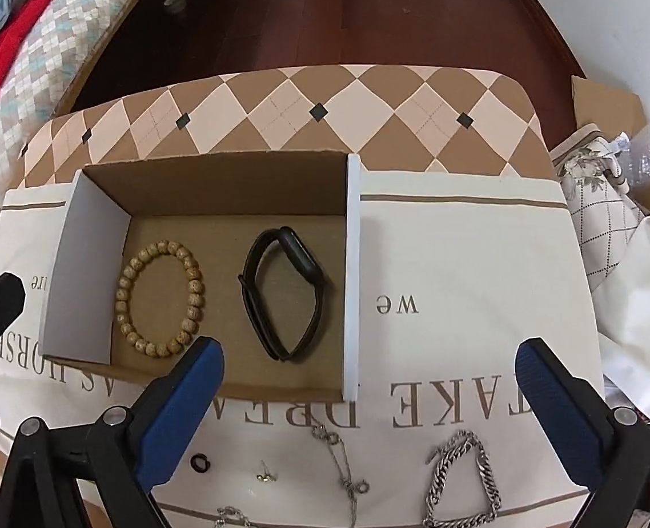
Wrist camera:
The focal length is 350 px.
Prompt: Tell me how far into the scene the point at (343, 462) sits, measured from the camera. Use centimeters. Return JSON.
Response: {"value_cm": 19.1}

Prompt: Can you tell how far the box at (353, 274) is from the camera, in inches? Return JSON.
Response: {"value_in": 6.0}

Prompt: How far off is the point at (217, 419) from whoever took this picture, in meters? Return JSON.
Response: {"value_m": 0.204}

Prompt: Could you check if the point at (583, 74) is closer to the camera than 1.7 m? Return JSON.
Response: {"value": true}

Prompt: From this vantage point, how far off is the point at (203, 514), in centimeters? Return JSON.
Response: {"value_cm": 18.3}

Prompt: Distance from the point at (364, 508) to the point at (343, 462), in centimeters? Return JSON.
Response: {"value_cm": 3.6}

